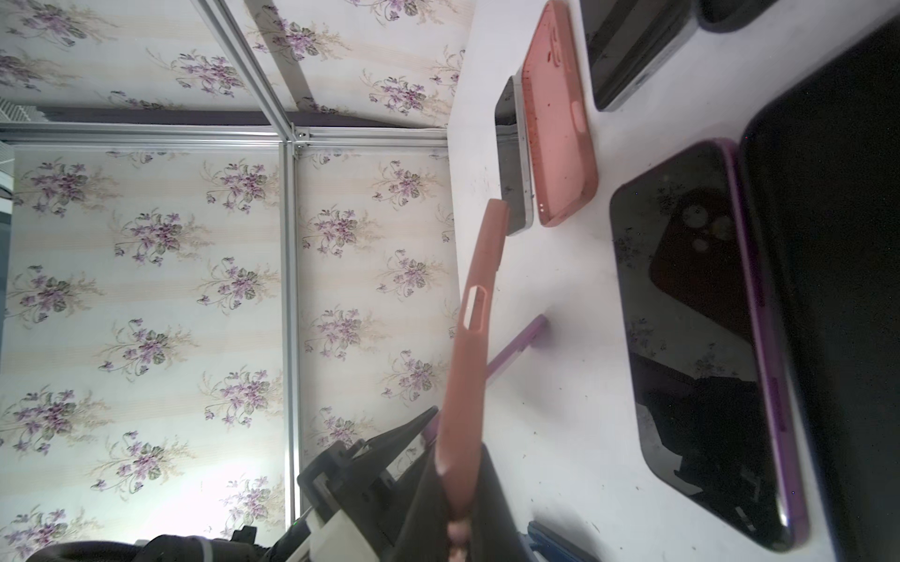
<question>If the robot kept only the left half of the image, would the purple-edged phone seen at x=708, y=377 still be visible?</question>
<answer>no</answer>
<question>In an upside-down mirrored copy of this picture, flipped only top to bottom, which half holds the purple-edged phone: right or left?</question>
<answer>right</answer>
